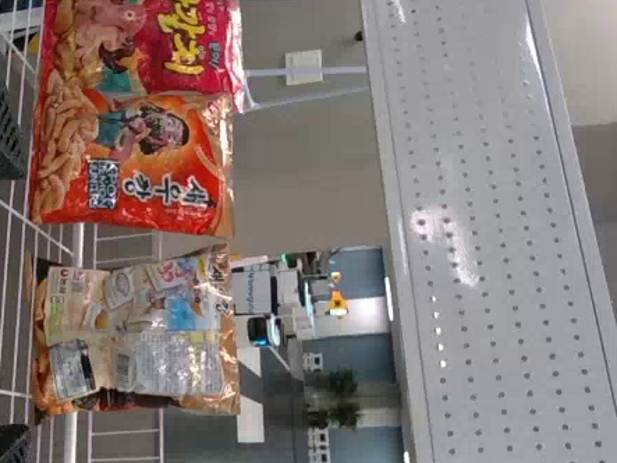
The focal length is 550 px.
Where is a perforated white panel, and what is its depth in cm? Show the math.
Pixel: (513, 317)
Opposite edges: (396, 310), (602, 265)
Size in pixels = √((602 − 396)² + (310 − 265)²) = 211 px
Physical size ≈ 19.9 cm
Depth = focal length × physical size ÷ size in pixels = 550 × 19.9 ÷ 211 = 51.9 cm
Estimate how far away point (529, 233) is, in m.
0.537
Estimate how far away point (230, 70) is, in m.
0.626
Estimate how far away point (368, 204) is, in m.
1.916
